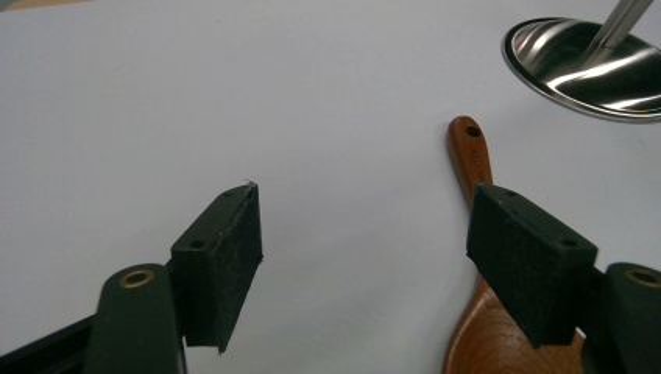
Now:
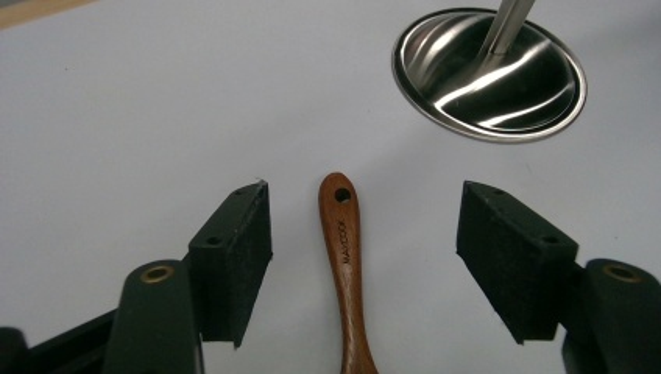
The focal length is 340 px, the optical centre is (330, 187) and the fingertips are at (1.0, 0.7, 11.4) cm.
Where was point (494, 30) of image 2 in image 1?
[607, 27]
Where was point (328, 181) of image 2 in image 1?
[459, 120]
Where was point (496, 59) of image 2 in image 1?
[607, 52]
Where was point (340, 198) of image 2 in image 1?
[474, 134]
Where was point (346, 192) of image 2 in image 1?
[477, 130]
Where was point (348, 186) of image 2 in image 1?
[476, 126]
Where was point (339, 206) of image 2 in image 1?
[472, 139]
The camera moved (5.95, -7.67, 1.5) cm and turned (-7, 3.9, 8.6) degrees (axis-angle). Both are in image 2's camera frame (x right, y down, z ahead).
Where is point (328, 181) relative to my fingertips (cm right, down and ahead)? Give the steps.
In image 1: (459, 120)
Lens distortion: small
Without the rotation = (459, 120) rotated by (7, -3.9, -8.6) degrees = (423, 60)
Disparity in y = 60 − 181 = -121 px
Pixels from centre = 60 − 187 = -127 px
Depth = (focal length × move down − pixels from centre × move ahead) / disparity = (340 × (-7.67) − (-127) × 1.5) / (-121) = (-2607.8 − (-190.5)) / (-121) = -2417.3 / (-121) = 20.0 cm
Right of the camera = (x − centre x) × depth / focal length = (328 − 330) × 20.0 / 340 = -0.1 cm
Down from the camera = (y − centre y) × depth / focal length = (181 − 187) × 20.0 / 340 = -0.4 cm
From the fingertips = (right, down, depth) − fingertips = (-0.1, -0.4, 20.0) − (1.0, 0.7, 11.4) = (-1.1, -1.1, 8.6) cm
Between the fingers? no
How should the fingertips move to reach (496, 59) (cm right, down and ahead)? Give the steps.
In image 1: (607, 52)
Lens distortion: small
Without the rotation = (607, 52) rotated by (7, -3.9, -8.6) degrees = (560, -30)
Disparity in y = -30 − 59 = -89 px
Pixels from centre = -30 − 187 = -217 px
Depth = (focal length × move down − pixels from centre × move ahead) / disparity = (340 × (-7.67) − (-217) × 1.5) / (-89) = (-2607.8 − (-325.5)) / (-89) = -2282.3 / (-89) = 25.6 cm
Right of the camera = (x − centre x) × depth / focal length = (496 − 330) × 25.6 / 340 = 12.5 cm
Down from the camera = (y − centre y) × depth / focal length = (59 − 187) × 25.6 / 340 = -9.6 cm
From the fingertips = (right, down, depth) − fingertips = (12.5, -9.6, 25.6) − (1.0, 0.7, 11.4) = (11.5, -10.3, 14.2) cm
Between the fingers? no
